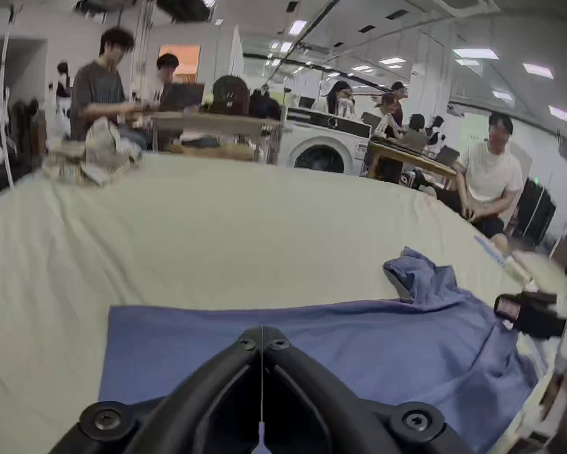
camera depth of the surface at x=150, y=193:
49 centimetres.
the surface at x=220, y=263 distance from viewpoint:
34 centimetres.
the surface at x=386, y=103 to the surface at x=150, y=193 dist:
251 centimetres.
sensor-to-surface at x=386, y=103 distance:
207 centimetres.
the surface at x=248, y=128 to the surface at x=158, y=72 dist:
117 centimetres.
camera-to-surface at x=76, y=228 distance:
30 centimetres.
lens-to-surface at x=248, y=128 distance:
129 centimetres.
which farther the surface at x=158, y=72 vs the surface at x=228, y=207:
The surface at x=158, y=72.
